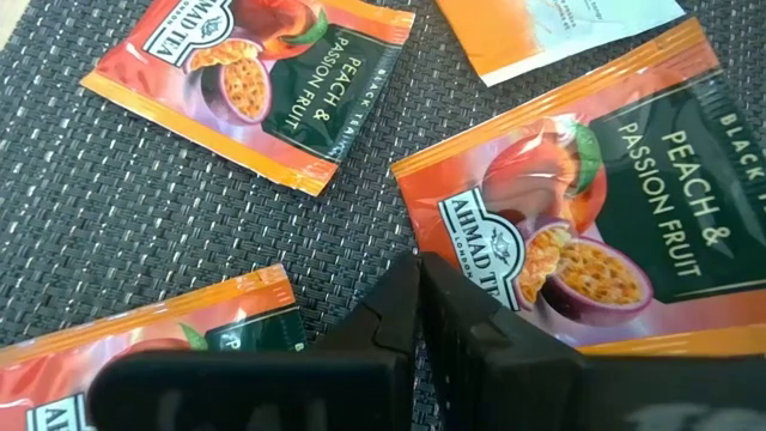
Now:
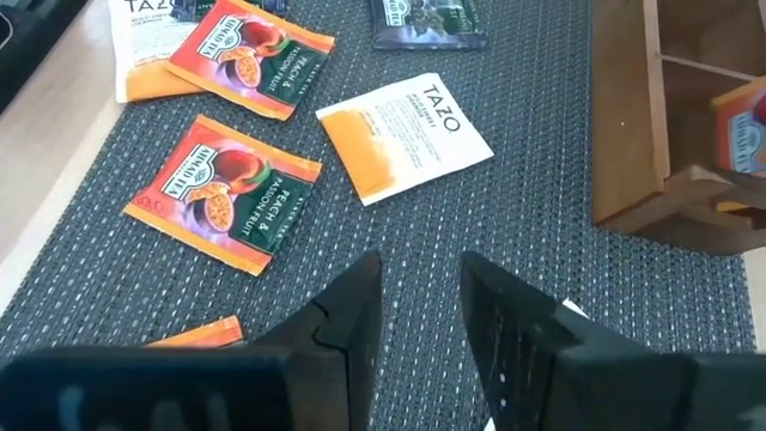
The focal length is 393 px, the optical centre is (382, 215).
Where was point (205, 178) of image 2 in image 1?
[218, 32]
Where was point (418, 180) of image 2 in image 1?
[567, 49]
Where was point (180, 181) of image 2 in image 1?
[175, 34]
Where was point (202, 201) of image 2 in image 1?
[216, 69]
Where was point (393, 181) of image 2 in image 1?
[529, 48]
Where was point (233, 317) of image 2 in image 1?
[276, 268]
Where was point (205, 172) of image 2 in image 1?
[218, 23]
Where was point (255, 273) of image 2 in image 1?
[311, 192]
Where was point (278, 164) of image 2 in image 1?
[339, 16]
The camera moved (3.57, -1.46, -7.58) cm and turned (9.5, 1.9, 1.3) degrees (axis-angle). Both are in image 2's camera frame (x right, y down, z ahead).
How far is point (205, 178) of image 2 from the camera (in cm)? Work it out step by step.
In image 1: (218, 32)
Lens distortion: small
Corrected for the turn = (218, 32) rotated by (-9.5, -1.9, -1.3) degrees = (210, 108)
Disparity in y = 108 - 178 = -70 px
Pixels from centre = 108 - 215 = -107 px
Depth = (focal length × move down - pixels from centre × move ahead) / disparity = (393 × (-1.46) - (-107) × (-7.58)) / (-70) = (-573.78 - 811.06) / (-70) = -1384.84 / (-70) = 19.8 cm
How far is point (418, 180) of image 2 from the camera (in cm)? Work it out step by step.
In image 1: (567, 49)
Lens distortion: small
Corrected for the turn = (567, 49) rotated by (-9.5, -1.9, -1.3) degrees = (539, 119)
Disparity in x = 539 - 418 = 121 px
Pixels from centre = 539 - 382 = 157 px
Depth = (focal length × move right - pixels from centre × move ahead) / disparity = (393 × 3.57 - 157 × (-7.58)) / 121 = (1403.01 - (-1190.06)) / 121 = 2593.07 / 121 = 21.4 cm
